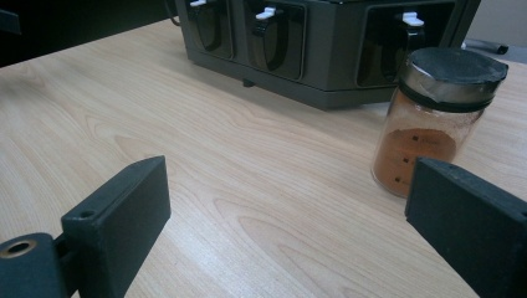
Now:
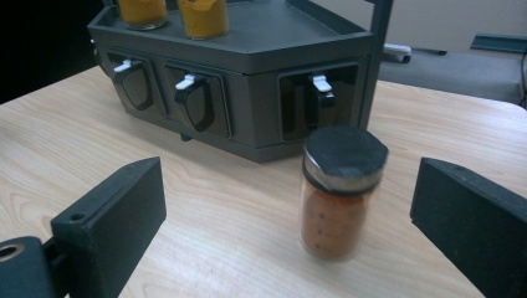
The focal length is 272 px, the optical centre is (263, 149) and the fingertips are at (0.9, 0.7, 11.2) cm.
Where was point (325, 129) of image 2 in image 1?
[428, 49]
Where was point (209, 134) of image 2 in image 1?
[277, 76]
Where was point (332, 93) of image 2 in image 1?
[423, 30]
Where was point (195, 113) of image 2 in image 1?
[268, 51]
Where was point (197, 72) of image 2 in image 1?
[278, 3]
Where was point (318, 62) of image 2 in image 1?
out of view
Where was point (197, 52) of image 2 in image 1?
out of view
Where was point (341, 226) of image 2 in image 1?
[433, 150]
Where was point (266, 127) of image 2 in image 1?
[341, 67]
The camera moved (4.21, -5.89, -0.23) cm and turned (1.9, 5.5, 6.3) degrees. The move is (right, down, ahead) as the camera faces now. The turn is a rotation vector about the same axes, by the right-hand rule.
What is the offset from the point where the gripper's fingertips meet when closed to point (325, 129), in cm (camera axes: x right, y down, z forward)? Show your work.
Same point in image 1: (428, 49)
Lens distortion: small
Without the rotation = (428, 49) rotated by (-1.9, -5.5, -6.3) degrees = (382, 49)
Parallax in y = 49 − 129 = -80 px
Pixels from centre = 49 − 149 = -100 px
Depth = (focal length × move down − pixels from centre × move ahead) / parallax = (272 × (-5.89) − (-100) × (-0.23)) / (-80) = (-1602.08 − 23) / (-80) = -1625.08 / (-80) = 20.3 cm
Right of the camera = (x − centre x) × depth / focal length = (325 − 263) × 20.3 / 272 = 4.6 cm
Down from the camera = (y − centre y) × depth / focal length = (129 − 149) × 20.3 / 272 = -1.5 cm
Offset = (right, down, depth) − fingertips = (4.6, -1.5, 20.3) − (0.9, 0.7, 11.2) = (3.7, -2.2, 9.1) cm
Between the fingers? no
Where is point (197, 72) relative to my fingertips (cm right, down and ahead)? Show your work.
Same point in image 1: (278, 3)
Lens distortion: small
Without the rotation = (278, 3) rotated by (-1.9, -5.5, -6.3) degrees = (236, 15)
Parallax in y = 15 − 72 = -57 px
Pixels from centre = 15 − 149 = -134 px
Depth = (focal length × move down − pixels from centre × move ahead) / parallax = (272 × (-5.89) − (-134) × (-0.23)) / (-57) = (-1602.08 − 30.82) / (-57) = -1632.9 / (-57) = 28.6 cm
Right of the camera = (x − centre x) × depth / focal length = (197 − 263) × 28.6 / 272 = -6.9 cm
Down from the camera = (y − centre y) × depth / focal length = (72 − 149) × 28.6 / 272 = -8.1 cm
Offset = (right, down, depth) − fingertips = (-6.9, -8.1, 28.6) − (0.9, 0.7, 11.2) = (-7.8, -8.8, 17.4) cm
Between the fingers? no
